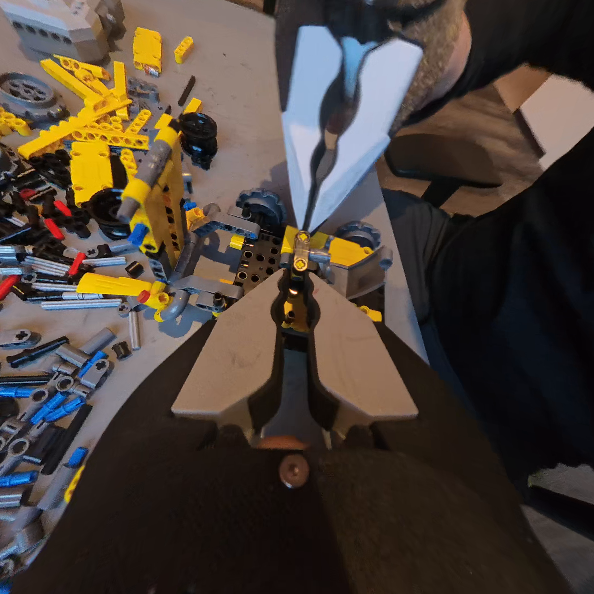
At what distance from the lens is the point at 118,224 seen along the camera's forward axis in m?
0.159

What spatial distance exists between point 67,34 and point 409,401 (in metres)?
0.345

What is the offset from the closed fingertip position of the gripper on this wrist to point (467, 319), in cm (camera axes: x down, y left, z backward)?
(4.2, -20.0, -14.0)

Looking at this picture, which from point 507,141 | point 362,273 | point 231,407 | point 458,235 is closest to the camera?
point 231,407

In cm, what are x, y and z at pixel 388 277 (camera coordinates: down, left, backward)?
(-1.8, -8.5, -23.2)

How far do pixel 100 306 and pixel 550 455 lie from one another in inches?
17.66

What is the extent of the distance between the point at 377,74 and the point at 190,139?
0.156 m

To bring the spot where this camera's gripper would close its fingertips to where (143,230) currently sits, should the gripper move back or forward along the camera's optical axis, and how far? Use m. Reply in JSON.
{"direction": "back", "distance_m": 0.047}

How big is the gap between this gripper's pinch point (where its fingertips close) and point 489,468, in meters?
0.119

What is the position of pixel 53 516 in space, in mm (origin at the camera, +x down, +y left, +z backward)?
(101, 113, -115)

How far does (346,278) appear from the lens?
0.158 metres

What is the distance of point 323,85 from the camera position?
0.427 ft

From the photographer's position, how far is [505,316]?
257 mm

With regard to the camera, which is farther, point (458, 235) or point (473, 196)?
point (473, 196)

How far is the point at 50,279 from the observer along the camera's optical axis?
0.149 meters

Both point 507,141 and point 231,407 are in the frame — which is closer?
point 231,407

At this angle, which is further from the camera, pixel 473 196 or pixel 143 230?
pixel 473 196

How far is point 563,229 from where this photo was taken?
0.233 metres

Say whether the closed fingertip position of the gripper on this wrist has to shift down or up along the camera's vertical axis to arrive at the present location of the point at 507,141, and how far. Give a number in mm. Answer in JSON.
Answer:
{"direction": "up", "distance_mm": 1285}

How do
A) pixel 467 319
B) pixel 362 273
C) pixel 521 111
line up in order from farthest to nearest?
pixel 521 111 → pixel 467 319 → pixel 362 273

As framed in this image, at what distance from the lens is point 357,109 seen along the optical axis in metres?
0.130

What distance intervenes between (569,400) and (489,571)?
29.6 centimetres

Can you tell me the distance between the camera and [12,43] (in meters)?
0.213

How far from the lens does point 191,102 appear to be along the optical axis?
23.6 centimetres

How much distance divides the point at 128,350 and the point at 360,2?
0.716 ft

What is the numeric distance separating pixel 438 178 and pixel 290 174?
364 mm

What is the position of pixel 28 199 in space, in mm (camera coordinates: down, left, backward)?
(-64, 177, -164)
